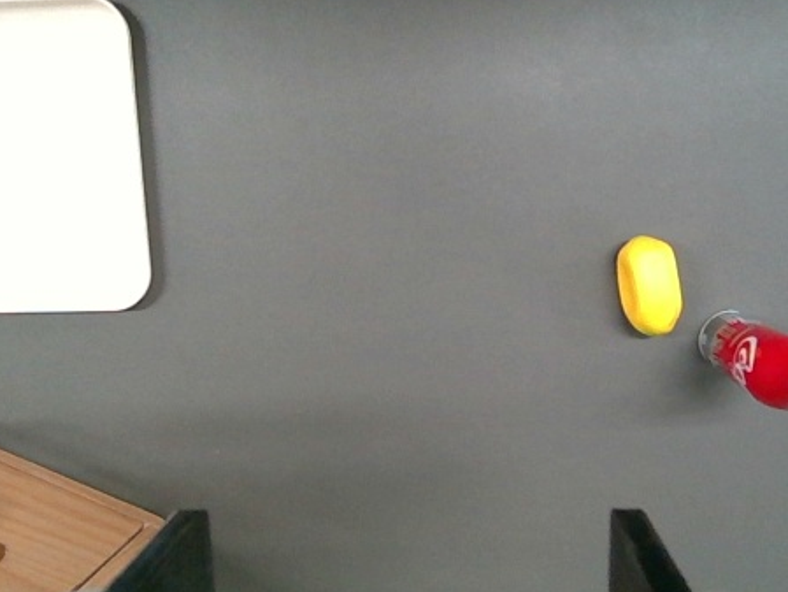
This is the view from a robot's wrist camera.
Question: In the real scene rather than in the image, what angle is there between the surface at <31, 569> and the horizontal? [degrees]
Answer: 82

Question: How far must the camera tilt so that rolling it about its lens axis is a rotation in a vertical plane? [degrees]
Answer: 80

